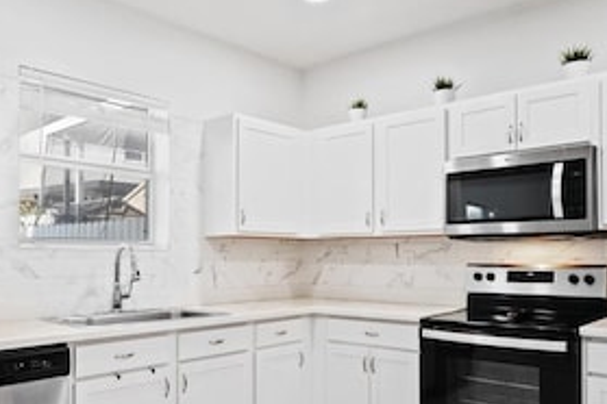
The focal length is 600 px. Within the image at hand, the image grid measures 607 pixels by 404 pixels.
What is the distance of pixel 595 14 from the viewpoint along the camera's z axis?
11.7ft

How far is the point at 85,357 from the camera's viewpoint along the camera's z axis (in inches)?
99.7

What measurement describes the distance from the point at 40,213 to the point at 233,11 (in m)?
1.71

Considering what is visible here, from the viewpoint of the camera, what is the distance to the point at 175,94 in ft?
13.0

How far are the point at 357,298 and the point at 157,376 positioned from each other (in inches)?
75.2

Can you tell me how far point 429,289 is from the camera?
3978 millimetres

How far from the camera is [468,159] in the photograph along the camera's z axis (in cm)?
340

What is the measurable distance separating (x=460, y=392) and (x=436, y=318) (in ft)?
1.30

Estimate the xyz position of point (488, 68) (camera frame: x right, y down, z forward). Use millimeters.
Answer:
(1151, -818, 3947)

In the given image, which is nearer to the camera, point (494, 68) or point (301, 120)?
point (494, 68)

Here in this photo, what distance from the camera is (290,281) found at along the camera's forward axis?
4.63m

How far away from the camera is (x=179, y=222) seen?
3.89m

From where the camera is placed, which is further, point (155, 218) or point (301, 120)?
point (301, 120)

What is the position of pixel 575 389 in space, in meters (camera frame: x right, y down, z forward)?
(1.22, 0.85, 2.69)

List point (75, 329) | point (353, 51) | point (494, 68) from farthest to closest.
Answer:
1. point (353, 51)
2. point (494, 68)
3. point (75, 329)

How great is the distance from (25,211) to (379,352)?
2.09m

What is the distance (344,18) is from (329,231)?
1384mm

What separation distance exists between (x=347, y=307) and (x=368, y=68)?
182cm

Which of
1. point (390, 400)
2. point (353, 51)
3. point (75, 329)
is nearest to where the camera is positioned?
point (75, 329)

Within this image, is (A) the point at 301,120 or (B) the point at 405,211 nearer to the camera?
(B) the point at 405,211

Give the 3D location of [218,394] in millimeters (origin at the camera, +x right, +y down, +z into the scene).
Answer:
(-456, 1033, 3110)

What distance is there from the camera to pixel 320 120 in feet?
16.0

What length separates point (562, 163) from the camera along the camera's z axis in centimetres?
308
